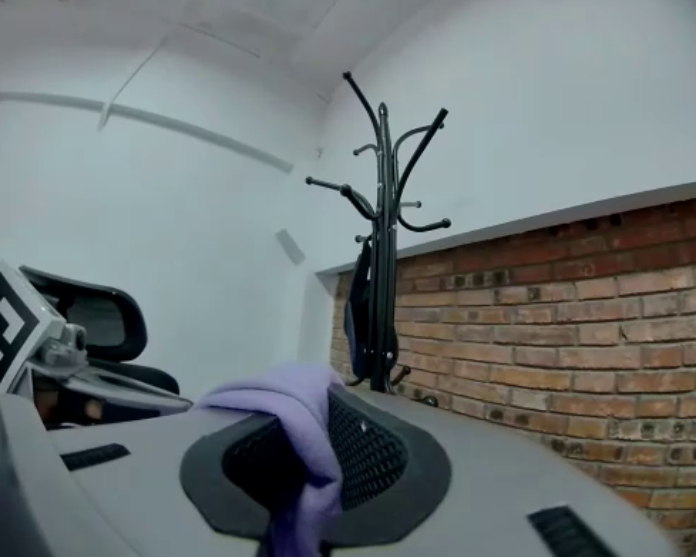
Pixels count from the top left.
I want to know how far the surface at (191, 190) is from the camera. No need to be exact. Use a full sentence.
In this image, the depth of the surface at (191, 190) is roughly 930 millimetres.
depth from camera for the surface at (224, 302)
No need to be exact. Use a full sentence.
From the lens, the surface at (224, 302) is about 991 millimetres away.
Along the viewing direction, how far away is the surface at (339, 168)? No need to be exact. Use a full sentence.
The depth at the surface at (339, 168) is 1191 millimetres.
Check if the surface at (261, 210) is closer to camera than the surface at (320, 83).
Yes.
Let me know whether the surface at (162, 275) is farther from the camera than 2000 millimetres.
No.
Q: distance between the surface at (339, 168) and the surface at (478, 391)? No need to be exact. Use a full sentence.
The distance separating the surface at (339, 168) and the surface at (478, 391) is roughly 1244 millimetres.
